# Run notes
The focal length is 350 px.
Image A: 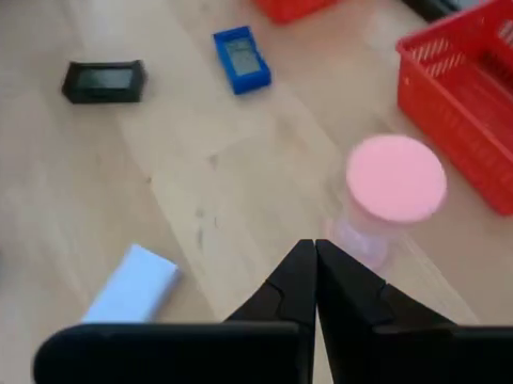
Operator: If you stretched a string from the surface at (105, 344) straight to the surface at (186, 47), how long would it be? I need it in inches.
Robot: 13.0 inches
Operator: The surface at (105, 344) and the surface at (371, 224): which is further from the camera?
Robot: the surface at (371, 224)
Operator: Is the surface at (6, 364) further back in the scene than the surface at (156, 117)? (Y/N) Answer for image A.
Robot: N
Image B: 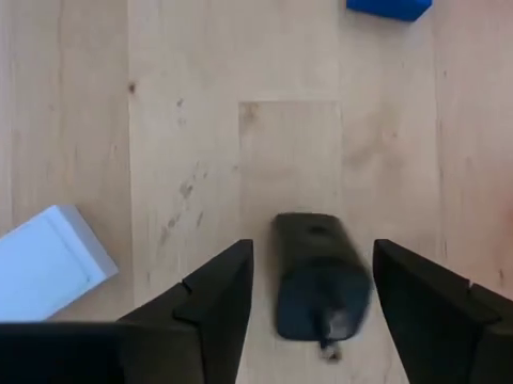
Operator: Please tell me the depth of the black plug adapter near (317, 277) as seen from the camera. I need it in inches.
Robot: 3.9 inches
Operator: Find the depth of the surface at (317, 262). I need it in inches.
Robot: 4.0 inches
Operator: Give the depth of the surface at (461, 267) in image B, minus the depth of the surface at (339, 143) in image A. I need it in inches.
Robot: -4.5 inches
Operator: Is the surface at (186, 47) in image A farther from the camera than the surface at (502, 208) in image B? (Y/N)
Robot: Y
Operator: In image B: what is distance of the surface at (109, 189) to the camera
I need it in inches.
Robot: 5.9 inches
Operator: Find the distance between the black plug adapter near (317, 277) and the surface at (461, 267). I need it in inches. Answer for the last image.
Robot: 3.9 inches
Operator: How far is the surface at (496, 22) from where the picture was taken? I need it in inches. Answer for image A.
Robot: 10.2 inches
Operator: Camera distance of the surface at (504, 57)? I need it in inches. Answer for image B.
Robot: 6.4 inches
